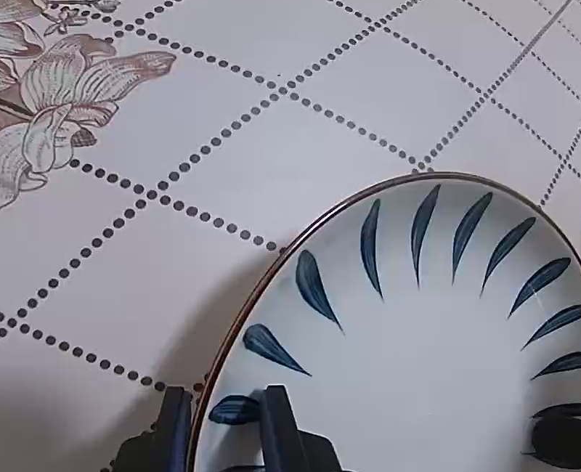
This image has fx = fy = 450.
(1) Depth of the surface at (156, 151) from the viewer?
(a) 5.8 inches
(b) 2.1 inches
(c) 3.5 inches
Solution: a
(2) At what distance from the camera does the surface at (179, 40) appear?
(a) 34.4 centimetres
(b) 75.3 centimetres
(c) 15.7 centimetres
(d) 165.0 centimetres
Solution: c
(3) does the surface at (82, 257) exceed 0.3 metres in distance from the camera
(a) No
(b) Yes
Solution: a
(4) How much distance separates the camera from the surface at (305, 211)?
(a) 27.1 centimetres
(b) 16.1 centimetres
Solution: b
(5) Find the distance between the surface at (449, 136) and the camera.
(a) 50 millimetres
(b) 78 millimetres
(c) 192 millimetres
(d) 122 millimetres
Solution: c
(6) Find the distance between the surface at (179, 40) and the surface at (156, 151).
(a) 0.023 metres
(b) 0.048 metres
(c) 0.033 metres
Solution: b
